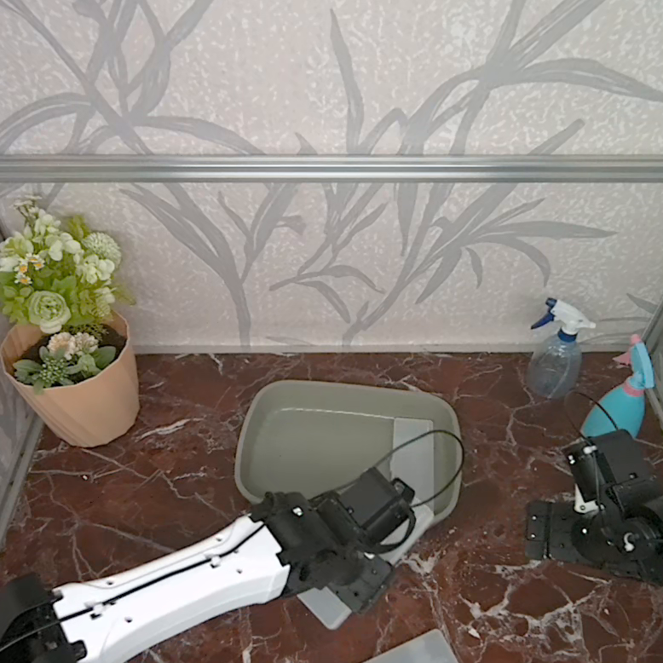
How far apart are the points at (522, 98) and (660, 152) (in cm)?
24.7
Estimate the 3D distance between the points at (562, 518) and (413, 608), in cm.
29.6
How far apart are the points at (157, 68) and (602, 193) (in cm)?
71.7
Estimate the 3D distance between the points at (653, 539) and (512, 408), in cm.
63.5
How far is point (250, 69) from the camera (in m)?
0.88
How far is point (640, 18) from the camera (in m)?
0.83
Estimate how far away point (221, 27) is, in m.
0.83
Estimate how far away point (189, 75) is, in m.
0.88
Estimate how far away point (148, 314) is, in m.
1.21
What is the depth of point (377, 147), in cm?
96.4
